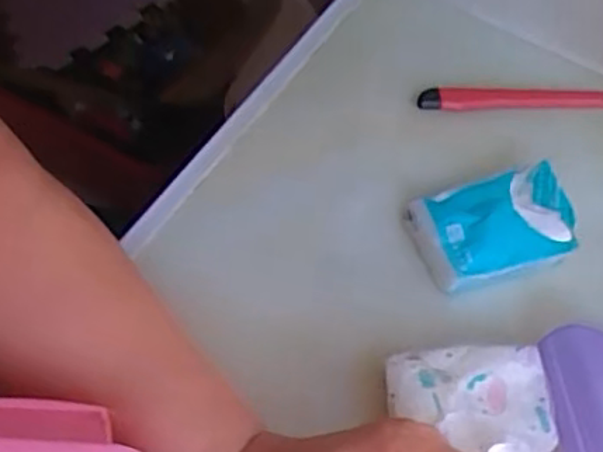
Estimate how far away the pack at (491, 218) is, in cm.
42.9
